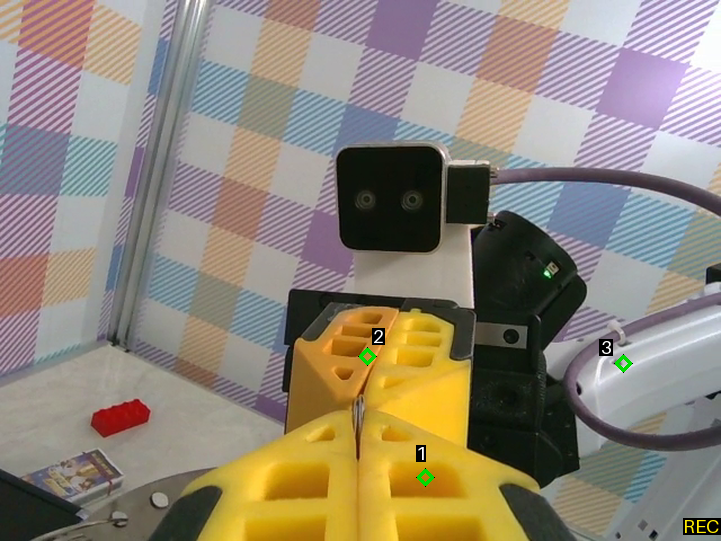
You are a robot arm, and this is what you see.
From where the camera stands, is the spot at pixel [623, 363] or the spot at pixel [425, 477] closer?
The spot at pixel [425, 477] is closest.
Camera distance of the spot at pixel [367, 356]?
Its depth is about 119 mm.
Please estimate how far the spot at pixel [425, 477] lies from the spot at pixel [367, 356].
Around 49 mm, point to point.
